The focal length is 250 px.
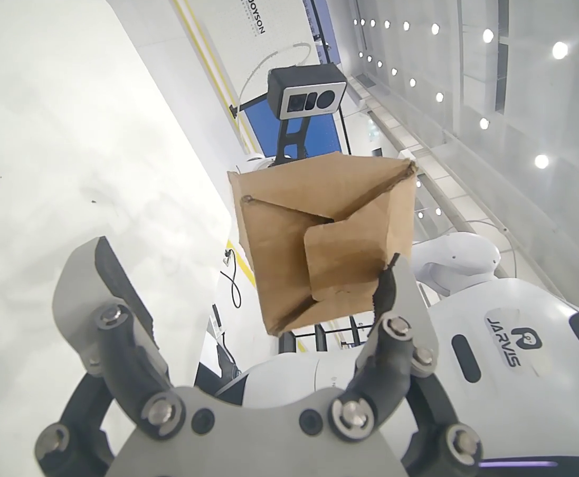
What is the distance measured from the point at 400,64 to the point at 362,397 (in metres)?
7.711

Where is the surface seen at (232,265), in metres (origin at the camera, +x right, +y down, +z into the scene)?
(-0.455, 0.219, 1.984)

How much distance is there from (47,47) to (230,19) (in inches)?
106.61

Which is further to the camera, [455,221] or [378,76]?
[378,76]

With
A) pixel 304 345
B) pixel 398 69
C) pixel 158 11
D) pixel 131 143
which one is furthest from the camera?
pixel 398 69

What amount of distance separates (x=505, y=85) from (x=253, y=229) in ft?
18.370

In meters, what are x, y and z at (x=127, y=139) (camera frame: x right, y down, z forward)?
(-0.287, -0.178, 0.417)

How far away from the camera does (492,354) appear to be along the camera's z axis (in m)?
0.348

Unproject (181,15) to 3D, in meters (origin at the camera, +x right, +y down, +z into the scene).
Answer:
(-0.997, -2.105, 2.205)

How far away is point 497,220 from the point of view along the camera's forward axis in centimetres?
489.2

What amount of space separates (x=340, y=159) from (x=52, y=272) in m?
0.329

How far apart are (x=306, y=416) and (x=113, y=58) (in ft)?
2.049

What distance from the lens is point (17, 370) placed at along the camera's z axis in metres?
0.194

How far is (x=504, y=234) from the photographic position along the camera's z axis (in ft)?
15.589

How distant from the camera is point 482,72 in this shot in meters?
4.261

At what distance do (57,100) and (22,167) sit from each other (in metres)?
0.124

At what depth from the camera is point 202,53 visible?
2429 millimetres

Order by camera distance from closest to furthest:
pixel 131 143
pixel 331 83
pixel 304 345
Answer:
pixel 331 83
pixel 131 143
pixel 304 345

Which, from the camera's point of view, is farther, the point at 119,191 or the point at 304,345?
the point at 304,345

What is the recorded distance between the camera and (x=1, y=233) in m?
0.209

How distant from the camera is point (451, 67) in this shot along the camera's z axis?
4.798 meters

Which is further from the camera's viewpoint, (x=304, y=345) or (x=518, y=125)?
(x=518, y=125)

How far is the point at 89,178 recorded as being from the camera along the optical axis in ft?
1.067
